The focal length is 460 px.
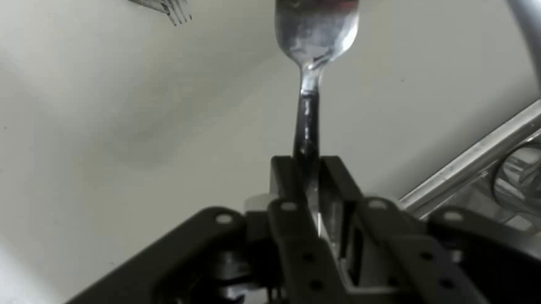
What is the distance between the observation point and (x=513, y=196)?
303 mm

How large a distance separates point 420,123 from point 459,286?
0.244 meters

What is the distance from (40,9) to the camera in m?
0.356

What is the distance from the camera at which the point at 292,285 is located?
0.090 meters

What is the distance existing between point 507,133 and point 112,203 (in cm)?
30.2

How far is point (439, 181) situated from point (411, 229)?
20.0 centimetres

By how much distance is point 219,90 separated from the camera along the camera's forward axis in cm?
42.9

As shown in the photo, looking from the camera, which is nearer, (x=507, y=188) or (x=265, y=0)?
(x=507, y=188)

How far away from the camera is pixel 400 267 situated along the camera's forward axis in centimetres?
9.9

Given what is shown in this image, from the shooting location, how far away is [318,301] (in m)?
0.085

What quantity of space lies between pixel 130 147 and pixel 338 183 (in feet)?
0.990

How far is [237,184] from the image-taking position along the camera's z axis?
40.6cm

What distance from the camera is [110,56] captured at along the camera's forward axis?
38.9 centimetres

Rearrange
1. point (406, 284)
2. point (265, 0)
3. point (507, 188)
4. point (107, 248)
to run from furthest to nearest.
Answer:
point (265, 0) → point (107, 248) → point (507, 188) → point (406, 284)

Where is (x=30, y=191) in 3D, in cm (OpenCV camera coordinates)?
(-15.8, 2.6, 28.9)

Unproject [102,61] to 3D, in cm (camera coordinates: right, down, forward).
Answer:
(-14.8, -8.0, 38.7)

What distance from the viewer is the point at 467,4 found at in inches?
15.60

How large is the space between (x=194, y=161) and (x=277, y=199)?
295mm

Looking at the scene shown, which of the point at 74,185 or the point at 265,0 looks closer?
the point at 74,185

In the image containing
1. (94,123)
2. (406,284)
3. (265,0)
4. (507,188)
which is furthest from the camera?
(265,0)

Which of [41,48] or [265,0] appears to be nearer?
[41,48]

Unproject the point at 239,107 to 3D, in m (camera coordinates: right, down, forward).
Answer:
(-0.031, -0.043, 0.433)

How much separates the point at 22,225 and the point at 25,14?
0.616 feet
